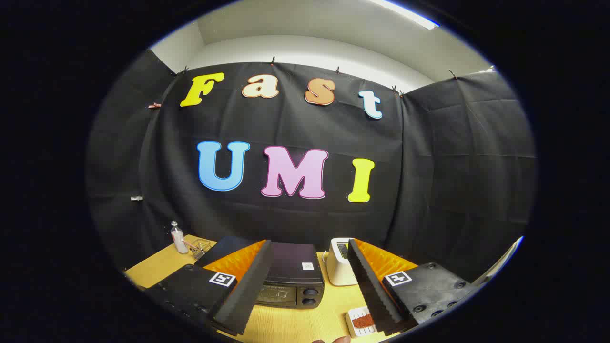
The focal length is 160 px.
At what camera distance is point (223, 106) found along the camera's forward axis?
2.518 ft

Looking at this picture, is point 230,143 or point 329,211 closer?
point 230,143

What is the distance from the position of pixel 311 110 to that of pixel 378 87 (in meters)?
0.726

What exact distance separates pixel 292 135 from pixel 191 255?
939 millimetres

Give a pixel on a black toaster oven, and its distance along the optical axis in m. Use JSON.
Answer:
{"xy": [290, 277], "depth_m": 0.302}

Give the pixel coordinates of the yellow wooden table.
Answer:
(290, 321)

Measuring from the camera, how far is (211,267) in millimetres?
77

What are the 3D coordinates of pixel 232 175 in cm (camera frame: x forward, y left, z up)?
(79.6, 43.2, 1.5)

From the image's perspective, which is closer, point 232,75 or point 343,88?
point 232,75

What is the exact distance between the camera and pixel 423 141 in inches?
35.66

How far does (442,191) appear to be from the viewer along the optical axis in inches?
28.02

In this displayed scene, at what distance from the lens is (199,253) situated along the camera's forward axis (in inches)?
21.11

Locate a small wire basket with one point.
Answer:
(200,247)

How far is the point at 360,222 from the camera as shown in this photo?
0.981 meters

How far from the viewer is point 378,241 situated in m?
1.024

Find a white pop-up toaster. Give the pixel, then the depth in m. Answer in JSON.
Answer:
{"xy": [339, 267], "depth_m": 0.434}

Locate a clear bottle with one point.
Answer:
(179, 238)

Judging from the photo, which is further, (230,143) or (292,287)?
(230,143)

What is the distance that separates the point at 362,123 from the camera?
997mm

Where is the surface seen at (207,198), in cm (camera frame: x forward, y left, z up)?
(75.5, 59.0, -13.6)

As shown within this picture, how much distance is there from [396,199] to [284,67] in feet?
4.633

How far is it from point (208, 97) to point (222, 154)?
0.488 metres
